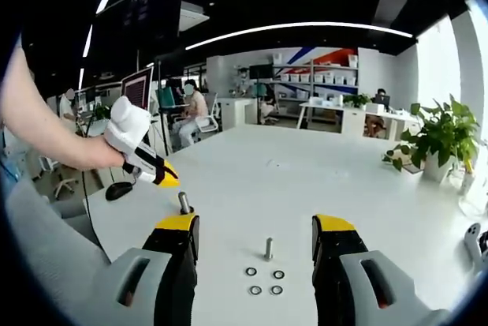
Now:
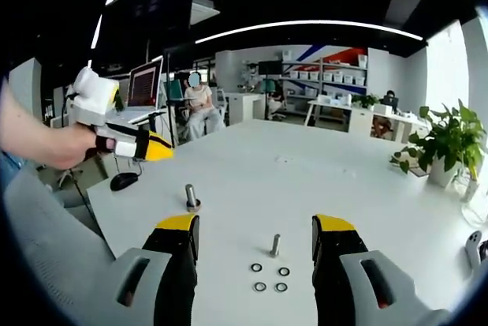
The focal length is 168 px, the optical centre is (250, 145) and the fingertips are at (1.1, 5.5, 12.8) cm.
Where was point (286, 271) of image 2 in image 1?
[280, 274]
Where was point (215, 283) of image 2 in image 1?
[213, 288]
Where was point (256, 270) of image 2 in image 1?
[251, 274]
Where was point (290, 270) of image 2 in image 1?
[285, 273]
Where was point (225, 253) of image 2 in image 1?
[220, 258]
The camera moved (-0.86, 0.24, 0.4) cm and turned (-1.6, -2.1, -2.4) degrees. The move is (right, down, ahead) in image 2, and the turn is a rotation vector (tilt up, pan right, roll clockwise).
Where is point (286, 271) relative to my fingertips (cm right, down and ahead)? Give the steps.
In image 1: (280, 274)
Lens distortion: too large to triangulate
Estimated depth ≈ 21.4 cm
Right of the camera ≈ 5.8 cm
Down from the camera ≈ 20.5 cm
From the fingertips = (right, down, depth) - fingertips = (5.8, 20.5, 21.4) - (1.1, 5.5, 12.8) = (4.7, 15.0, 8.6) cm
Would closing now pinch that exact spot? no
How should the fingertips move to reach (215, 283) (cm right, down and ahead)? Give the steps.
In image 1: (213, 288)
Lens distortion: too large to triangulate
Estimated depth ≈ 19.0 cm
Right of the camera ≈ -5.5 cm
Down from the camera ≈ 21.3 cm
From the fingertips = (right, down, depth) - fingertips = (-5.5, 21.3, 19.0) - (1.1, 5.5, 12.8) = (-6.6, 15.8, 6.2) cm
Would closing now pinch that exact spot? no
